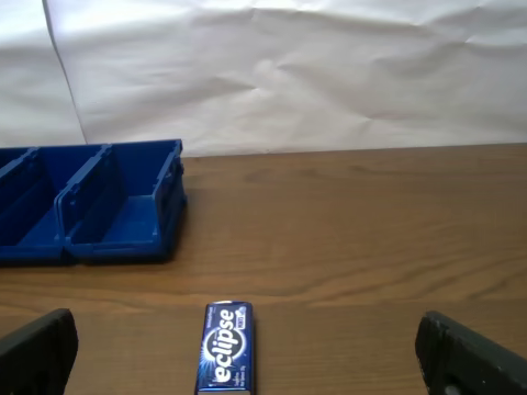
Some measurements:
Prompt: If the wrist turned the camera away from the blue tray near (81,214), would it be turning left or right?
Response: right

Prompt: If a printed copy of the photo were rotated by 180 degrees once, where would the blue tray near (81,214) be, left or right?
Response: right

